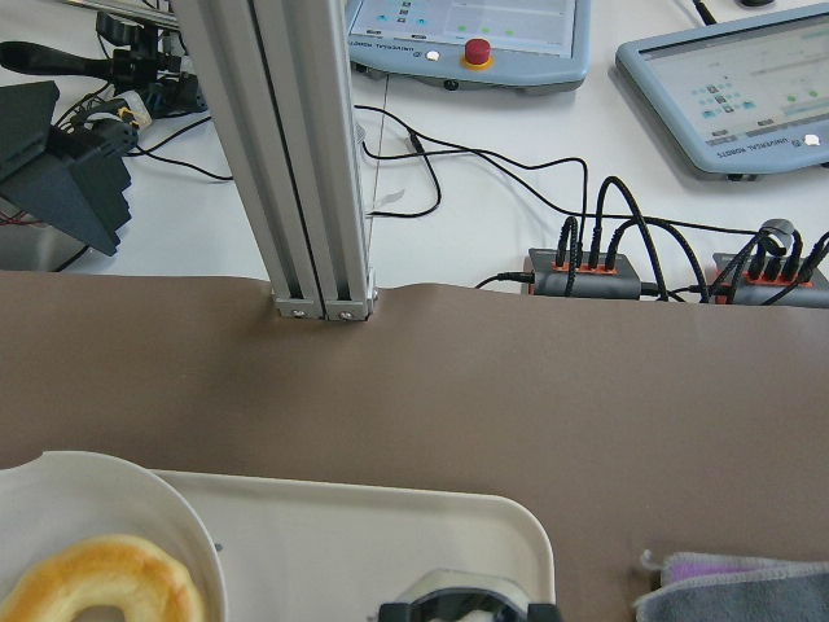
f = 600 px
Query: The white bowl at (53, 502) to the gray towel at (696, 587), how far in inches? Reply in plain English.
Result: My estimate is 14.3 inches.
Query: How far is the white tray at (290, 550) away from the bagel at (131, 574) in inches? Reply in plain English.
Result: Straight line: 3.3 inches.
